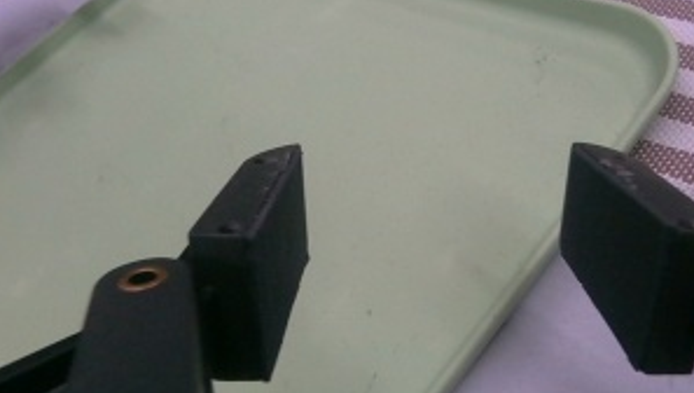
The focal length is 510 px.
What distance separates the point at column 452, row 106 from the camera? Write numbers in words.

Twenty centimetres

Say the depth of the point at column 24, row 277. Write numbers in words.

Twenty-five centimetres

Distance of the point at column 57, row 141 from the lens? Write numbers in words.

Thirty-one centimetres

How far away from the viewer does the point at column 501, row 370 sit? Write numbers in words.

Fourteen centimetres

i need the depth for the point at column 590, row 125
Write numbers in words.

Sixteen centimetres

